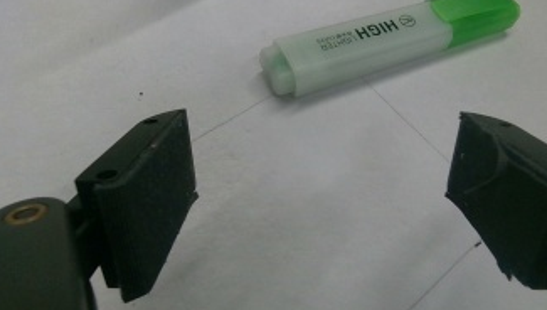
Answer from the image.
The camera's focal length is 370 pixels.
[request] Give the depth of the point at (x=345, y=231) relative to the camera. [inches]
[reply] 4.9 in
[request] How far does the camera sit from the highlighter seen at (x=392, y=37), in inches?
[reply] 5.9 in
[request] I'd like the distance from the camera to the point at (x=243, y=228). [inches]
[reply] 4.9 in
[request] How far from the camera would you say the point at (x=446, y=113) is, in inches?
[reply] 5.8 in
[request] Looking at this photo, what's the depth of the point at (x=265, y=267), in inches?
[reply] 4.6 in
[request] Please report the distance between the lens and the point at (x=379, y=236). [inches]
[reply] 4.8 in
